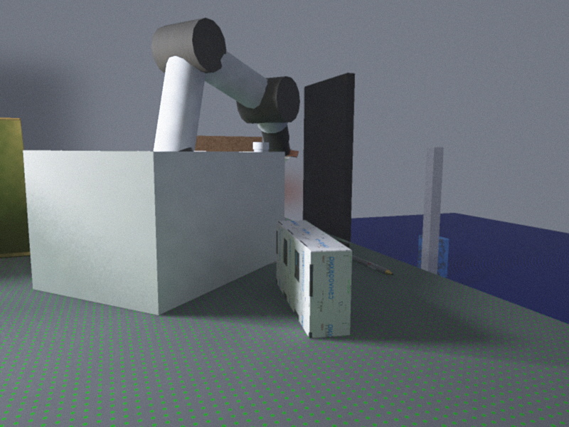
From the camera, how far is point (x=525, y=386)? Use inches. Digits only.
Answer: 13.3
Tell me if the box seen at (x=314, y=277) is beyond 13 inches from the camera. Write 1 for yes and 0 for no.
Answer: 1
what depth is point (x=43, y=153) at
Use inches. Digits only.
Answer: 20.7
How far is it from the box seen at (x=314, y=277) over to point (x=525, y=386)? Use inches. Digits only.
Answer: 7.2
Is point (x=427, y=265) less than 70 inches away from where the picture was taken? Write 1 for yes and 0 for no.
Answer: 0
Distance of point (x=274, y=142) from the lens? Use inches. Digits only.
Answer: 45.5
